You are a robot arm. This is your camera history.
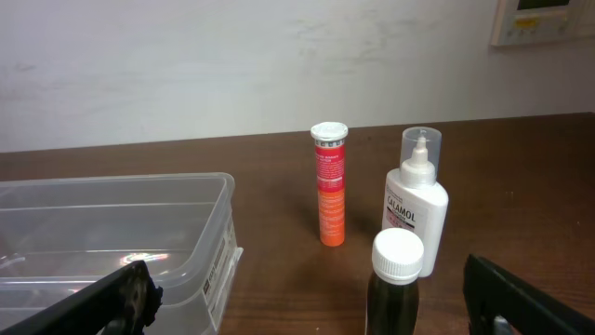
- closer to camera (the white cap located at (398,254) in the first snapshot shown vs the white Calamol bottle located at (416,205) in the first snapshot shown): the white cap
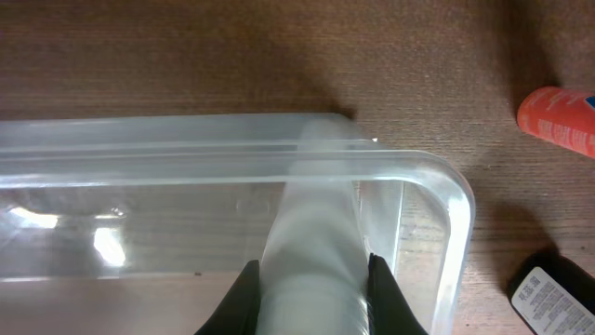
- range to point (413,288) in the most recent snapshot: 22 centimetres
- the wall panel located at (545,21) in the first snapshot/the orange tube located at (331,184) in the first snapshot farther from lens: the wall panel
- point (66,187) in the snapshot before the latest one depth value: 33 centimetres
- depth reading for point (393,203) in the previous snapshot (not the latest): 27 centimetres
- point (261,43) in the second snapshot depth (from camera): 16 centimetres
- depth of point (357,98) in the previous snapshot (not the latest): 60 centimetres
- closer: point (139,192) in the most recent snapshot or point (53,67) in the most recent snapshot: point (53,67) in the most recent snapshot
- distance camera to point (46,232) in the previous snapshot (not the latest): 36 centimetres
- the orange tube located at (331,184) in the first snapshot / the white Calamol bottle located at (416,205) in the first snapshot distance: 8 centimetres
